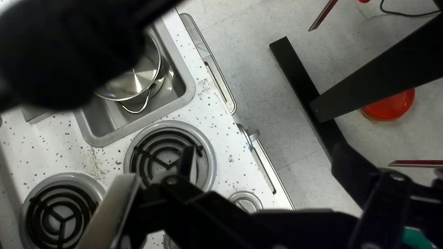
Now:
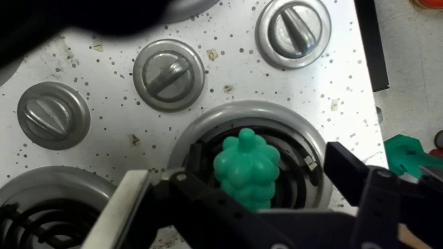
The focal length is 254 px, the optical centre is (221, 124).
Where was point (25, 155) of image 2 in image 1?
out of view
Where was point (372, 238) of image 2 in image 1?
on the gripper
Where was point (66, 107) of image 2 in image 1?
out of view
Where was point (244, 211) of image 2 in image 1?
on the gripper
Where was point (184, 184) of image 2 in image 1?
on the gripper
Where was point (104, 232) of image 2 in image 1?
on the gripper
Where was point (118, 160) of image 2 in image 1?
out of view
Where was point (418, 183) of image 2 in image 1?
on the gripper
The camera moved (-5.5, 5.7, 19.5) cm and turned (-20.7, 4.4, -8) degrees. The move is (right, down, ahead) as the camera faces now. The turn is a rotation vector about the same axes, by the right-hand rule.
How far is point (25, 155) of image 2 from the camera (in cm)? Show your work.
Same point in image 1: out of view, so can't triangulate
Depth by eye: about 21.0 cm
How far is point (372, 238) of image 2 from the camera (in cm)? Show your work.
Same point in image 1: it moves with the camera, so can't triangulate
Depth by eye: about 7.1 cm
